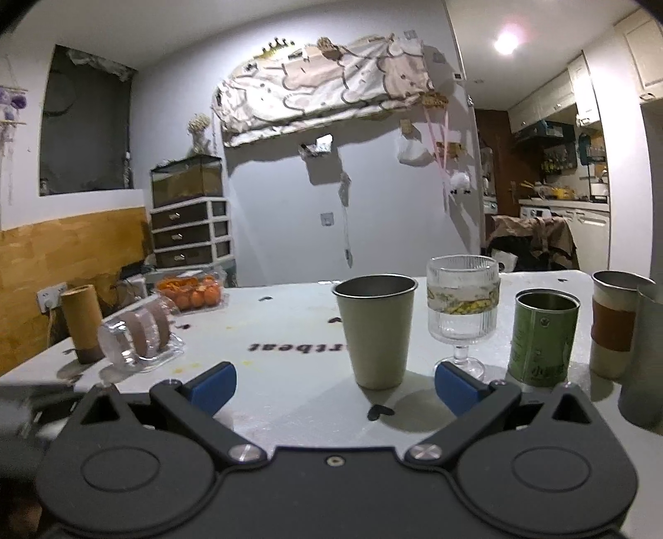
<question>Which is nearest the camera out of the spot at pixel <243, 151> and the spot at pixel <348, 440>?</question>
<answer>The spot at pixel <348, 440></answer>
<question>What's the z-distance of the spot at pixel <286, 105> from the camera in m? A rough figure will do.</question>
<answer>1.2m</answer>
<question>is the spot at pixel <580, 240> behind the spot at pixel <433, 207> depth-wise
Write 1 for yes and 0 for no.</question>
<answer>1</answer>
<question>At what distance from the camera does the spot at pixel <182, 103> appear in m? A rough figure will do.</question>
<answer>1.3m</answer>
<question>Depth reading at the spot at pixel <249, 221> in m? A rough figure will do.</question>
<answer>1.4m</answer>
<question>If you stretched a string from the spot at pixel <182, 103> straight to the spot at pixel <249, 221>, how long would it be in m? A rough figure will do.</question>
<answer>0.8m</answer>
